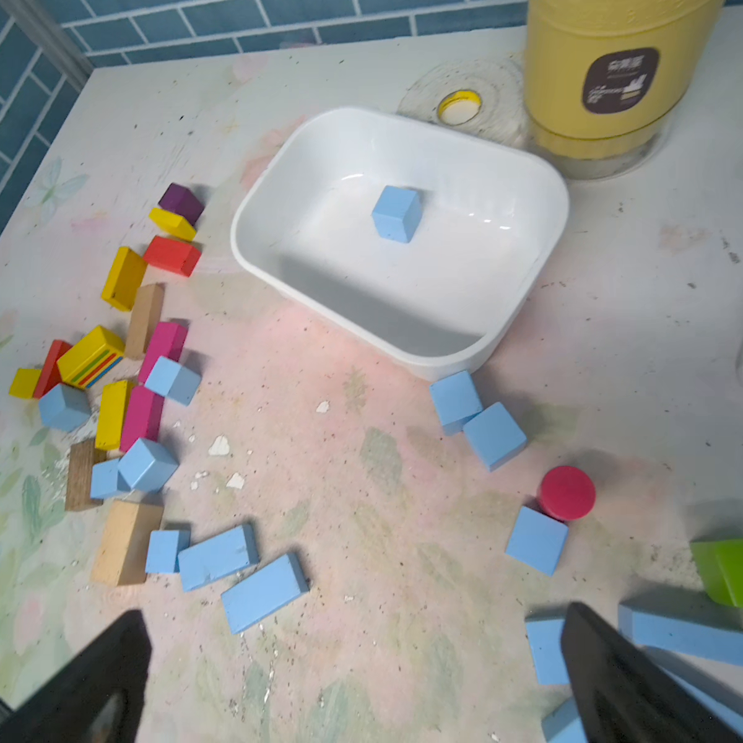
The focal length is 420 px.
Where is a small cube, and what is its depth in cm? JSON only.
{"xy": [497, 439], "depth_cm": 27.3}
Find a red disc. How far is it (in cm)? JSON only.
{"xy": [568, 488], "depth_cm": 25.2}
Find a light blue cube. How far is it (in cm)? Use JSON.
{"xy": [398, 207], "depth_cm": 35.4}
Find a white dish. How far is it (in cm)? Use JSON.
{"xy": [431, 298], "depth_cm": 35.2}
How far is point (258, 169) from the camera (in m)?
0.480
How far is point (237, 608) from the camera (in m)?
0.308
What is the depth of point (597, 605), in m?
0.254
